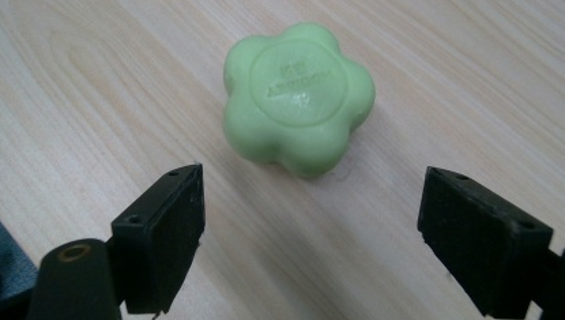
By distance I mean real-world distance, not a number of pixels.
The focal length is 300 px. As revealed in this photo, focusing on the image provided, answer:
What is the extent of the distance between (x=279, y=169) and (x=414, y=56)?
0.325 feet

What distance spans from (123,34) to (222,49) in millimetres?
53

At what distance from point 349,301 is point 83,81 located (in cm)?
16.6

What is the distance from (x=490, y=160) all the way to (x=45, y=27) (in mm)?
241

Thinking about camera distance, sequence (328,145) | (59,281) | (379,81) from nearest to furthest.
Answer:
1. (59,281)
2. (328,145)
3. (379,81)

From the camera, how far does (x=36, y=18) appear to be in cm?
15.5

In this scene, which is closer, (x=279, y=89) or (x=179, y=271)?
(x=179, y=271)

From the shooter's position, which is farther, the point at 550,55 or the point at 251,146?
the point at 550,55

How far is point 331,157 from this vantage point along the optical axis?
0.372 feet

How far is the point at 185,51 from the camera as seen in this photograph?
156mm

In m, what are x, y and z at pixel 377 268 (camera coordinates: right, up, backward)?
(0.043, -0.049, -0.134)

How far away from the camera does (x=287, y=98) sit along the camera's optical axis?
0.11m

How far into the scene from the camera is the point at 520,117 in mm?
157

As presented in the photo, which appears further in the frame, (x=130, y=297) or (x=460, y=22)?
(x=460, y=22)

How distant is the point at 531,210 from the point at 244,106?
14.8 cm

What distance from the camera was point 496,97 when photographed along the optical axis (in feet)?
0.52

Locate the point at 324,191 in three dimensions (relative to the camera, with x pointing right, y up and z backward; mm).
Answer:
(20, -15, -141)

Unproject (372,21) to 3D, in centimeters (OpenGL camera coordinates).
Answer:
(5.1, 7.9, -16.7)

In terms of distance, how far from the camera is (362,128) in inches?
5.93

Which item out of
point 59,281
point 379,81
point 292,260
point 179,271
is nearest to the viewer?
point 59,281

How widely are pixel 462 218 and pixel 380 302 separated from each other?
0.07 metres

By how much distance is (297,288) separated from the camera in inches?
5.12

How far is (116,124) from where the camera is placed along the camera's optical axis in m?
0.14
